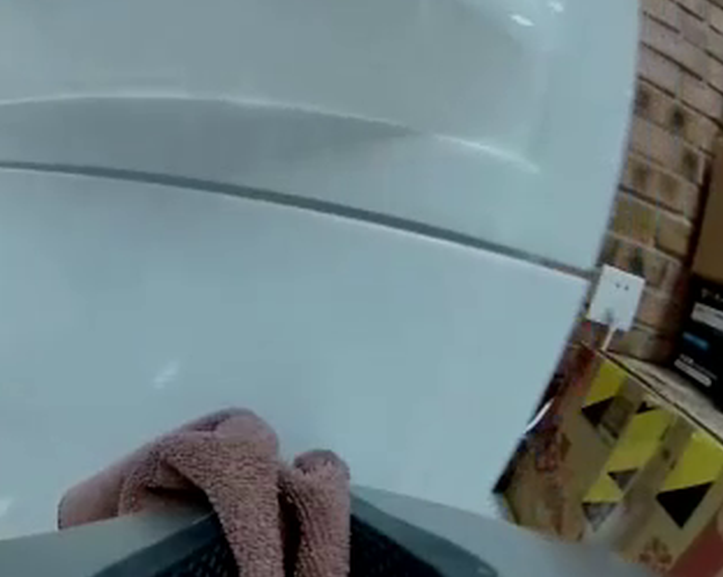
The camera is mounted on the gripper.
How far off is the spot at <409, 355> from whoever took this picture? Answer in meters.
Roughly 0.097 m
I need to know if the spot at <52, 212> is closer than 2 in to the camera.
Nope
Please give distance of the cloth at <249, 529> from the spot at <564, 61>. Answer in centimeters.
Roughly 13.7 cm
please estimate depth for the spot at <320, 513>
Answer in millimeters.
Roughly 71 mm
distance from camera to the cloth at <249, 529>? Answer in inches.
Roughly 2.4 in
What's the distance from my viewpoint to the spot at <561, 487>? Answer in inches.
Roughly 17.0 in
